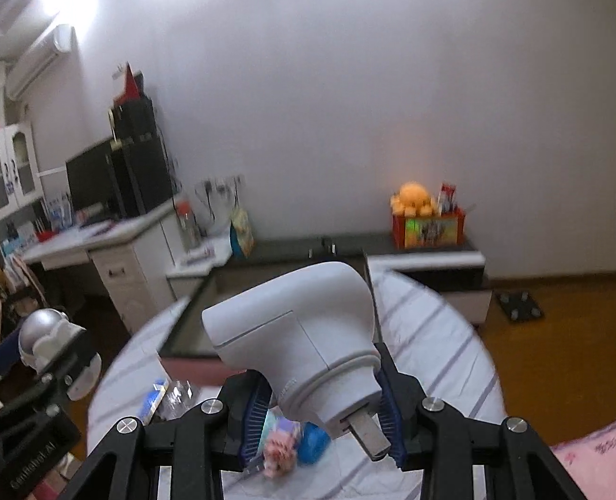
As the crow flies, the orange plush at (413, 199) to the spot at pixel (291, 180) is 23.4 in.
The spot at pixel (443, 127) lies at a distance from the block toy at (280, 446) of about 56.5 in.
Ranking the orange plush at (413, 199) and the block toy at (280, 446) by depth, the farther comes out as the orange plush.
